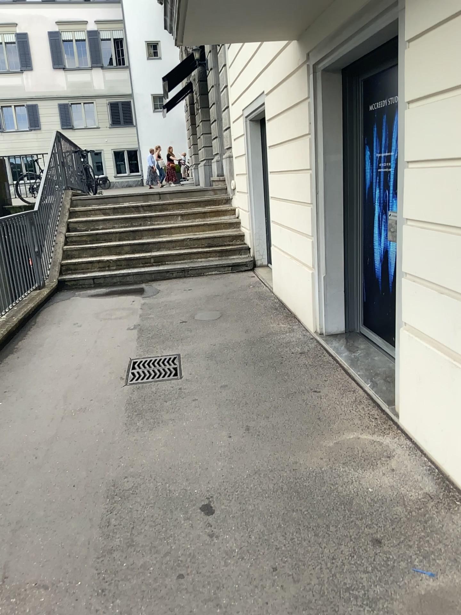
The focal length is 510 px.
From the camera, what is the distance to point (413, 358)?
102 inches

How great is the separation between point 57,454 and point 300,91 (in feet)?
10.9

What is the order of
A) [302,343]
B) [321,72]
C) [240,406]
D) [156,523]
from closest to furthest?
1. [156,523]
2. [240,406]
3. [321,72]
4. [302,343]

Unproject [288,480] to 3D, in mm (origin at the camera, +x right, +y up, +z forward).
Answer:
(276, -845, 2404)

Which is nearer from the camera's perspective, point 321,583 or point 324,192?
point 321,583

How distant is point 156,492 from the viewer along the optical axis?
7.85 ft

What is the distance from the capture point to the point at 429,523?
2.05m

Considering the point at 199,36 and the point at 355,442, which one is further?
the point at 199,36

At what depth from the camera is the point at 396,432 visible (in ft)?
8.95

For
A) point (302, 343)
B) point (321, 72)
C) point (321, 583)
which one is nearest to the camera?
point (321, 583)

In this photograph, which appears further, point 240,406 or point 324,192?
point 324,192

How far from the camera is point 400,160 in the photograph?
2426mm

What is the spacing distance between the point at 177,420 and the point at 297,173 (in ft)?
8.15

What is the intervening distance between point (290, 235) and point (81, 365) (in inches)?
88.7

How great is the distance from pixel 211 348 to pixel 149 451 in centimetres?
164

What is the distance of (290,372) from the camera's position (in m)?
3.69

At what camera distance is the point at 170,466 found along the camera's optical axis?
260cm

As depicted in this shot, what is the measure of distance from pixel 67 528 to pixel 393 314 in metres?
2.55

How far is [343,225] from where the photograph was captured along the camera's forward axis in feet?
13.8

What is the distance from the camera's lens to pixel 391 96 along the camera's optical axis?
10.9ft

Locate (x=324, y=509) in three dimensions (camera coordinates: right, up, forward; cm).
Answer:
(40, -89, 218)

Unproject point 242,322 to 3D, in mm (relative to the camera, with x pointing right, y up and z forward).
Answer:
(127, -207, 4988)

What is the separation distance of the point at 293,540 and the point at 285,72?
3.97 m
